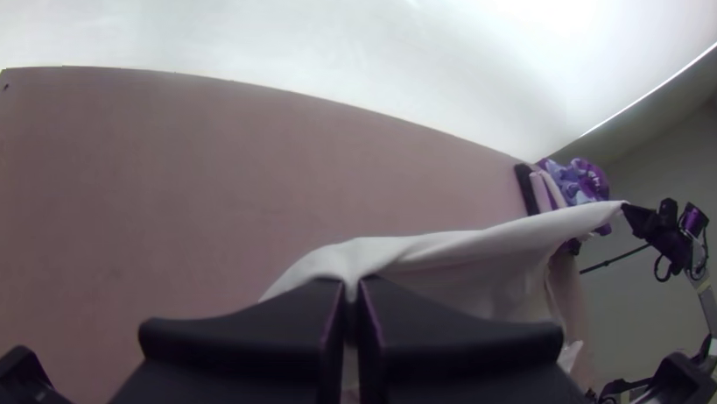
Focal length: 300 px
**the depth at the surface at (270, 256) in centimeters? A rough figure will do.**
24 centimetres

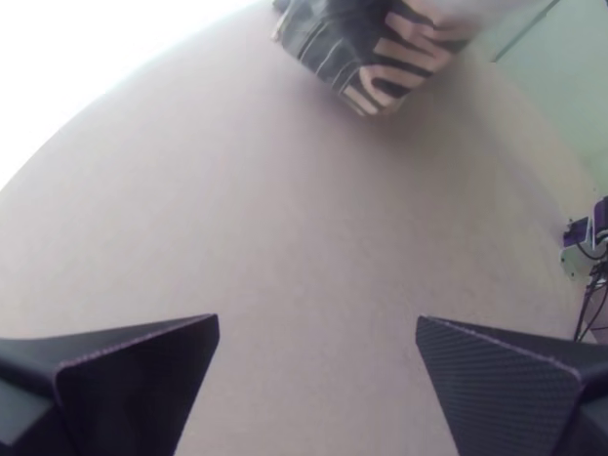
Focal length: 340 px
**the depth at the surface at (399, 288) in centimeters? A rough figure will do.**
35 centimetres

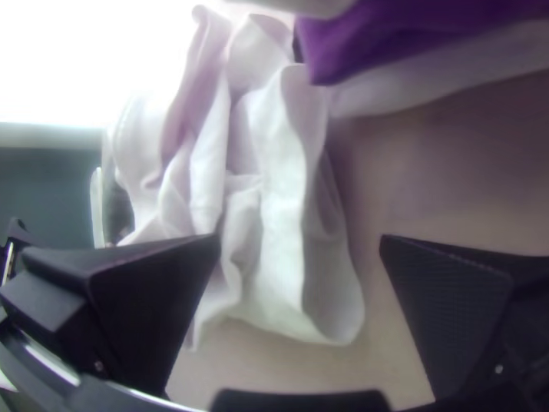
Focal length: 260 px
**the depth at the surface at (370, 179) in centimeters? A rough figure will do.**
12 centimetres

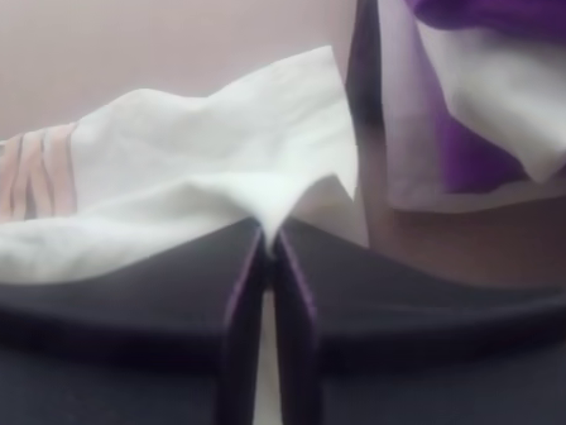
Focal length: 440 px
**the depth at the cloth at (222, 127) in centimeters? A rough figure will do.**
20 centimetres

